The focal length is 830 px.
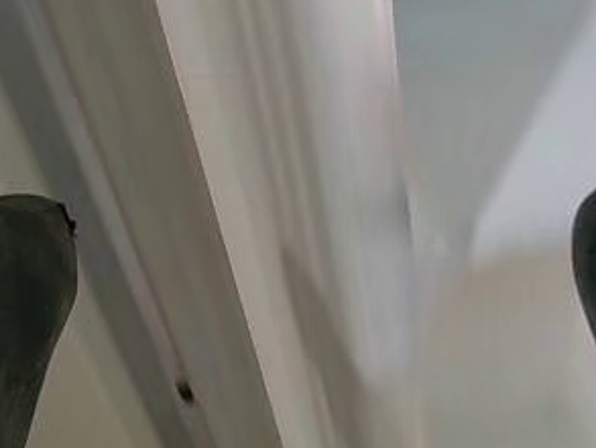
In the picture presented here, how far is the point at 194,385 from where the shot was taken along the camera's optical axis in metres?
0.287

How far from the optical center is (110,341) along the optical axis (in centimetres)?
27.5

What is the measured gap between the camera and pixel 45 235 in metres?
0.092

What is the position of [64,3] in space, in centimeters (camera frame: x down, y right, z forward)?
(-5.4, -5.7, 19.9)

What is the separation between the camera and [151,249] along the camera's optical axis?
248 mm

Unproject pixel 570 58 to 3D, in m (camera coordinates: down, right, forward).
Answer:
(-0.039, 0.064, 0.197)

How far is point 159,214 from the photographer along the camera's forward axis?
24.1 cm

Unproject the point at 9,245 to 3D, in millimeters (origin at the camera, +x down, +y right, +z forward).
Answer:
(2, -29, 83)

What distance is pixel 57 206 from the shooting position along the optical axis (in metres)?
0.101

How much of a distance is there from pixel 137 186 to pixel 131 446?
0.127 metres

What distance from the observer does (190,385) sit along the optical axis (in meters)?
0.287

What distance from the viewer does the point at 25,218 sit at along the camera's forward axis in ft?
0.294

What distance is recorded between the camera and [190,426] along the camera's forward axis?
0.303m
